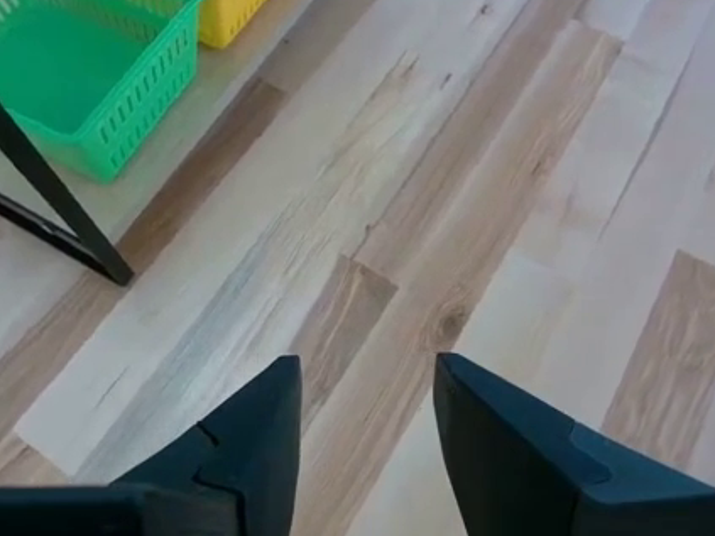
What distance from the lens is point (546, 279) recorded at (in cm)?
33.6

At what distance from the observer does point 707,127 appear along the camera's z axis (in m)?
0.39

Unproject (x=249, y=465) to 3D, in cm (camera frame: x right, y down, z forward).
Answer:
(-1.3, 2.3, 6.2)

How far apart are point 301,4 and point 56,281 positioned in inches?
9.36

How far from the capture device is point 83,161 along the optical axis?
0.26 m

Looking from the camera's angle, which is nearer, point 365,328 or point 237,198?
point 365,328

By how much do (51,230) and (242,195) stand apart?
0.374 ft

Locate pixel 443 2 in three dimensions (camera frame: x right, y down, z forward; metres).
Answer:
(0.065, -0.203, 0.429)

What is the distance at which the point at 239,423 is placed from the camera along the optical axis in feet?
0.24

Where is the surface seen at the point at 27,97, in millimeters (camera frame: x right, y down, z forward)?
(-204, -106, 325)

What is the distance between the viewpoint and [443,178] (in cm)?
36.1

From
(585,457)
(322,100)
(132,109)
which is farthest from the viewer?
(322,100)

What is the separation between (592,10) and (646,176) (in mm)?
150

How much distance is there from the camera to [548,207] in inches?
14.07

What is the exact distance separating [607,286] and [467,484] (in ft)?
0.92

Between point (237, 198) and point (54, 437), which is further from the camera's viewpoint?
point (237, 198)

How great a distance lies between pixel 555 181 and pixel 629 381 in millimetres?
132

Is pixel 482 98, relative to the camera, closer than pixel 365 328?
No

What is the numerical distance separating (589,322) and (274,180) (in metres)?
0.21

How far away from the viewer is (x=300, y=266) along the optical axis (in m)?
0.33

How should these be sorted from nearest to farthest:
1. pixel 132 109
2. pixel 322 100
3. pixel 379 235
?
1. pixel 132 109
2. pixel 379 235
3. pixel 322 100

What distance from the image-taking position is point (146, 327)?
304 mm

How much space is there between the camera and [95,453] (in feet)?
0.90
